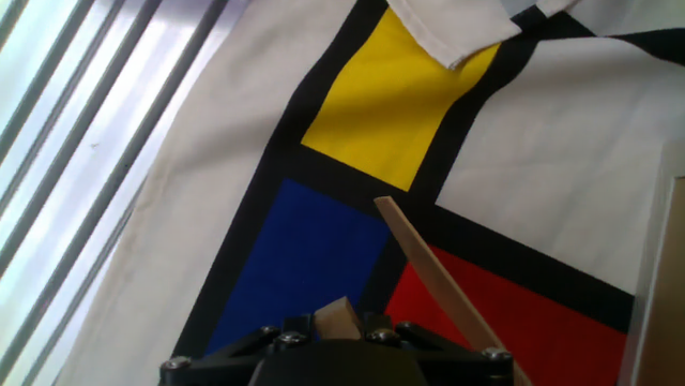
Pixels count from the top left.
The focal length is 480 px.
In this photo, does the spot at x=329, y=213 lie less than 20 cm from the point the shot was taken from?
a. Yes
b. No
b. No

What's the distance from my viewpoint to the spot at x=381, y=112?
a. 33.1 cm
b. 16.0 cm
a. 33.1 cm

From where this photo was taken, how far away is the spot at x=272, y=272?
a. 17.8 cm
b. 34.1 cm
b. 34.1 cm

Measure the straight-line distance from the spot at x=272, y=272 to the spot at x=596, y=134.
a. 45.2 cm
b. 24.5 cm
b. 24.5 cm

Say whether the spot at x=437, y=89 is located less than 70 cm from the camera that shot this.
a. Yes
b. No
a. Yes

